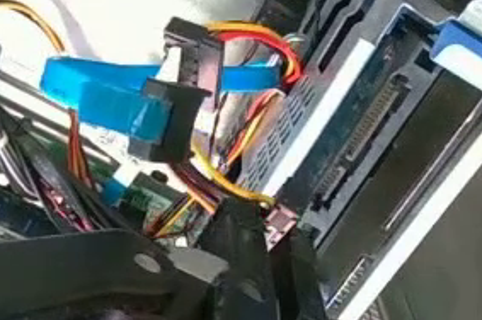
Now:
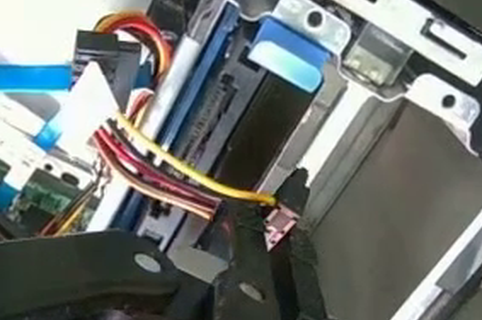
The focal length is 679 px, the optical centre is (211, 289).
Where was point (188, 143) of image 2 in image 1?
[352, 141]
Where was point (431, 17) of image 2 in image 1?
out of view
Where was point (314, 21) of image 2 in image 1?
out of view
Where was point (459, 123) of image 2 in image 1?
out of view
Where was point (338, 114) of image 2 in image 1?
out of view
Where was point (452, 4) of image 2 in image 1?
out of view
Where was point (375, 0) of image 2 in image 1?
out of view
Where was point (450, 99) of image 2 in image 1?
out of view
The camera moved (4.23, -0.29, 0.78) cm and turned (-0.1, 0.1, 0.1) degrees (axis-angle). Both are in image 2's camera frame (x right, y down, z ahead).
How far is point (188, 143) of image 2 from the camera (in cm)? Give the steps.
Same point in image 1: (352, 141)
Lens distortion: small
Without the rotation = (352, 141) rotated by (0.1, -0.1, -0.1) degrees = (351, 140)
Shift in x = 351 − 188 = 163 px
Pixels from centre = 351 − 211 = 140 px
Depth = (focal length × move right − pixels from centre × move ahead) / shift = (679 × 4.23 − 140 × 0.78) / 163 = (2872.17 − 109.2) / 163 = 2762.97 / 163 = 17.0 cm
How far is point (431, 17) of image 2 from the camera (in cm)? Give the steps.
Same point in image 1: out of view, so can't triangulate
Depth ≈ 13.3 cm
